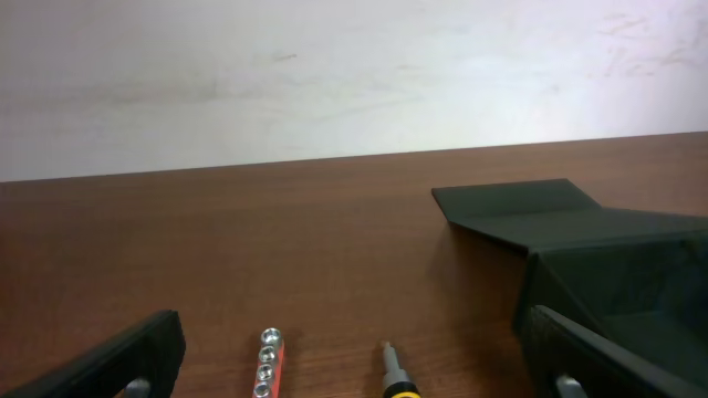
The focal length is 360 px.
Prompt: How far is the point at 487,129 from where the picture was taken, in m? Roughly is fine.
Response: Maybe 0.65 m.

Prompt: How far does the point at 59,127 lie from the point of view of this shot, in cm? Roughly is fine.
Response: I'd say 55 cm.

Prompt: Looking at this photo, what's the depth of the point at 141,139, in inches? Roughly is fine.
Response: 23 in, roughly.

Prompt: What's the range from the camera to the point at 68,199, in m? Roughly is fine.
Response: About 0.52 m from the camera.

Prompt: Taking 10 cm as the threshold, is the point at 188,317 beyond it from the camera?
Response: Yes

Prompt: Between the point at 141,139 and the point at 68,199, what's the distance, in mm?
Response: Roughly 135 mm.

